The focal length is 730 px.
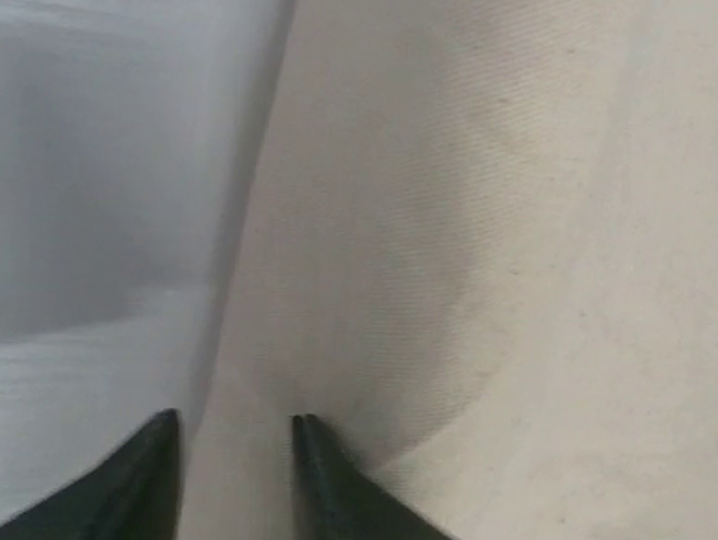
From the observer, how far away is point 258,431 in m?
0.173

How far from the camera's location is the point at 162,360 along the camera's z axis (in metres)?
0.175

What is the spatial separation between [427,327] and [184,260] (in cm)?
5.8

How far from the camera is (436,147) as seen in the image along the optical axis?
0.153m

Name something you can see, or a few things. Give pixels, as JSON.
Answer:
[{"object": "cloth", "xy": [564, 167]}]

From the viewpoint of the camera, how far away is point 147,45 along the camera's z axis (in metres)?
0.146

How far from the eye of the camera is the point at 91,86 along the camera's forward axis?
143 mm

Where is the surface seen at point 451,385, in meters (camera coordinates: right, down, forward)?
(0.020, 0.025, 0.163)

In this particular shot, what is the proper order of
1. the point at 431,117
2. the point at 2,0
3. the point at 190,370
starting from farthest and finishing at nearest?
the point at 190,370 → the point at 431,117 → the point at 2,0

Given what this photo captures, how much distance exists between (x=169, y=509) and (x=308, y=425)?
0.029m

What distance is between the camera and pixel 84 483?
9.6cm

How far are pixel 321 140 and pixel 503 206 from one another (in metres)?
0.041

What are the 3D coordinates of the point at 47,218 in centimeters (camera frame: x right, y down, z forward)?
(-6.5, -1.1, 14.7)

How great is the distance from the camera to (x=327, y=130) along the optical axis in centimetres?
15.9

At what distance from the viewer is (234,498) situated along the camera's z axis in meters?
0.175

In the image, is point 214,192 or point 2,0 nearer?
point 2,0

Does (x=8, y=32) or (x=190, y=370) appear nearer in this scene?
(x=8, y=32)

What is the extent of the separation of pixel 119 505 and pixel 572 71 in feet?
0.399
